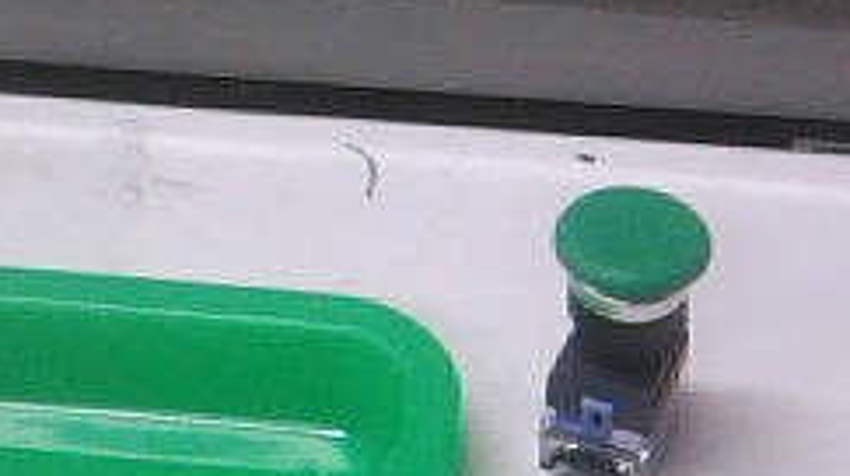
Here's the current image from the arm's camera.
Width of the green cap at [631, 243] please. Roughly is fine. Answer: ~4 centimeters.
